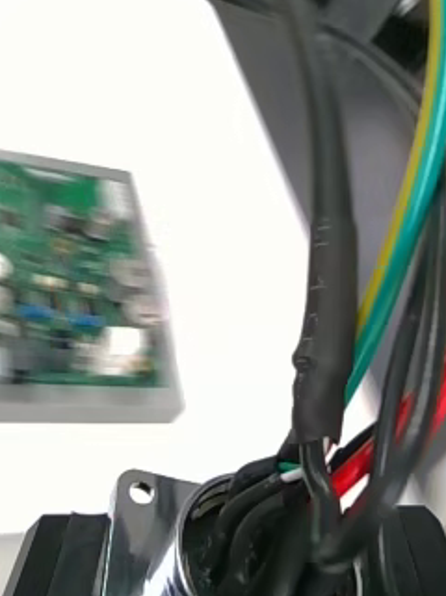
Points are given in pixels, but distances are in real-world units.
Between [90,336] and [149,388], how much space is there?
3.7cm

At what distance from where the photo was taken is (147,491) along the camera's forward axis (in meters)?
0.12

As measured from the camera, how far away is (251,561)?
9.7 cm

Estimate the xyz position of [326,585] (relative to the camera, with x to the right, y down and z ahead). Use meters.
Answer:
(0.013, 0.036, 0.096)

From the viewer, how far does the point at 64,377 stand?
0.33 metres

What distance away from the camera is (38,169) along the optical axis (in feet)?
1.34

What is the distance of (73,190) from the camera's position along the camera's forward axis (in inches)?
16.28

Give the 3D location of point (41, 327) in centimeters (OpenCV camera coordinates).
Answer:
(-8.3, 1.3, 34.1)

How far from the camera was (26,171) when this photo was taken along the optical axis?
40.4 centimetres

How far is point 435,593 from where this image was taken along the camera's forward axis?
0.10 meters

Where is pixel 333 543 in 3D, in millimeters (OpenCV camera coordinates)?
(14, 30, 93)

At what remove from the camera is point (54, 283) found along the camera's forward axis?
1.185 ft

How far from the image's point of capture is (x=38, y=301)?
0.35 meters
